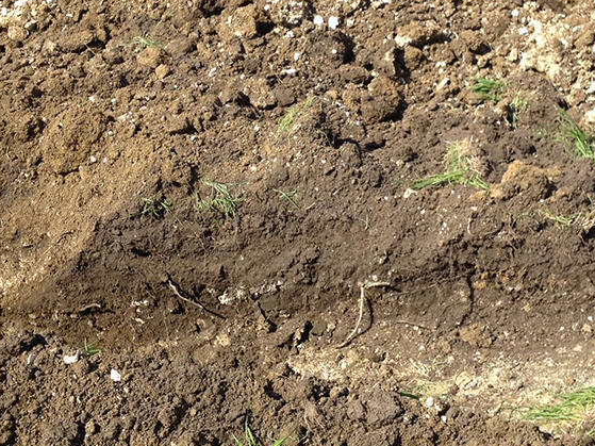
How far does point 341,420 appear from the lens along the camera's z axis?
119 inches

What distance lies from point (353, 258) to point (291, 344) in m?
0.45

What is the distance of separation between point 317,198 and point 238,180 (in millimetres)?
345

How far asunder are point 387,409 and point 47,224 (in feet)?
5.45

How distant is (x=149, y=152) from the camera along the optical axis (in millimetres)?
3529

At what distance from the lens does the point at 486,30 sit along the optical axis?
155 inches

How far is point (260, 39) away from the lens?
12.6ft

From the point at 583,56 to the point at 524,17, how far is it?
14.2 inches

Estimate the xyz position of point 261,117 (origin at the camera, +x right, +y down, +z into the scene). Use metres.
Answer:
(-0.16, -0.47, 3.66)

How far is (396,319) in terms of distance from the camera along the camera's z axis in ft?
11.3

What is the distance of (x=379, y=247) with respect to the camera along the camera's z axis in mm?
3363

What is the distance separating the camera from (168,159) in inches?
138

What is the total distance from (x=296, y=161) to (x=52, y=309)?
120 centimetres

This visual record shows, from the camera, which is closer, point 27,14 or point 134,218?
point 134,218

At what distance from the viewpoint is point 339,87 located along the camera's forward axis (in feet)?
12.3

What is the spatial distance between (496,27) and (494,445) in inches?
80.1

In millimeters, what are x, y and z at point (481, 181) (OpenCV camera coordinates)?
(784, -177, 3464)

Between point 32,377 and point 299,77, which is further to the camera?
point 299,77

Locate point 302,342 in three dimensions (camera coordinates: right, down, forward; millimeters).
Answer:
(23, 499, 3441)

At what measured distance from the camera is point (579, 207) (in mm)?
3405

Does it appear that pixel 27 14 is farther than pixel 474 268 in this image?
Yes
